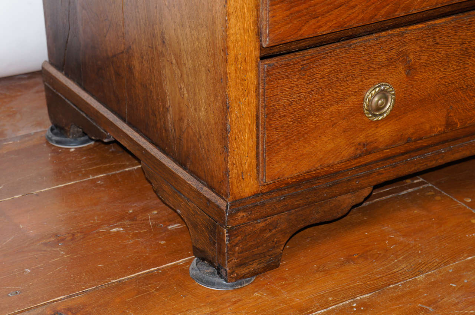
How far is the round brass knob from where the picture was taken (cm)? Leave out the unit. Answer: 111.5
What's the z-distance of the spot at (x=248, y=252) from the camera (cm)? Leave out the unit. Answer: 111.7
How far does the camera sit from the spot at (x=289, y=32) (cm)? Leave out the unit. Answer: 101.8
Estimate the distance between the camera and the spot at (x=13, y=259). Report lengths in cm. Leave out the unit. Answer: 119.2
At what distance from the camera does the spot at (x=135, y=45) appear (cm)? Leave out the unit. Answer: 117.6
